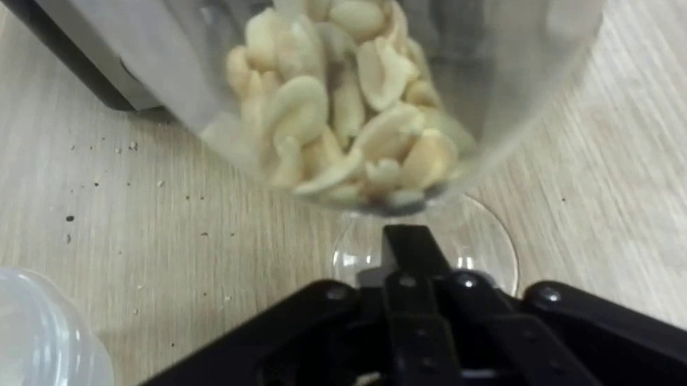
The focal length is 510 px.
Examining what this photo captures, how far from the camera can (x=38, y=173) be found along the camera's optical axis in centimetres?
29.0

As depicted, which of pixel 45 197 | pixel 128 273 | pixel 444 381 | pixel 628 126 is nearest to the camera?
pixel 444 381

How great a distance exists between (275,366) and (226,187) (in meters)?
0.167

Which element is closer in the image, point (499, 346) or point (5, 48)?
point (499, 346)

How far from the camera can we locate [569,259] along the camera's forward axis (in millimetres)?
199

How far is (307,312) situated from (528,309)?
5.1cm

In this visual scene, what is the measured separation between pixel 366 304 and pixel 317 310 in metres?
0.018

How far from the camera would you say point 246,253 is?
234mm

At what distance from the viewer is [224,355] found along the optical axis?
96 millimetres

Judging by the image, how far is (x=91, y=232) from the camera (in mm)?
262

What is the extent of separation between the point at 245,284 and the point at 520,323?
14.7 centimetres

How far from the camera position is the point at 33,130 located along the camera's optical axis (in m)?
0.308

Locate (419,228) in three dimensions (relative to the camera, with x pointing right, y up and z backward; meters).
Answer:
(0.025, -0.011, -0.167)

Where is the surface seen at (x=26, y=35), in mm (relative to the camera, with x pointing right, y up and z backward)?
(-225, 112, -352)

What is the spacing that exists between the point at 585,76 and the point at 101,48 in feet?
0.733

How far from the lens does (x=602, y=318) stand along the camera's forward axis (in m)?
0.114

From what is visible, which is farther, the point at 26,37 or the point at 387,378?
the point at 26,37

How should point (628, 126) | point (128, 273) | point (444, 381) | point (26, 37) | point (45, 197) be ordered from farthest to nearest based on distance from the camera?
point (26, 37), point (45, 197), point (128, 273), point (628, 126), point (444, 381)

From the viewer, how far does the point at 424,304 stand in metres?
0.117

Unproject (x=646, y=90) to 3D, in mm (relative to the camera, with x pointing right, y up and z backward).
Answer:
(130, 44, -228)

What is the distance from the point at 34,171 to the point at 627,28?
323mm

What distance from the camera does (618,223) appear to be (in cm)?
20.2

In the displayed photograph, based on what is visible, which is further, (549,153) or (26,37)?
(26,37)
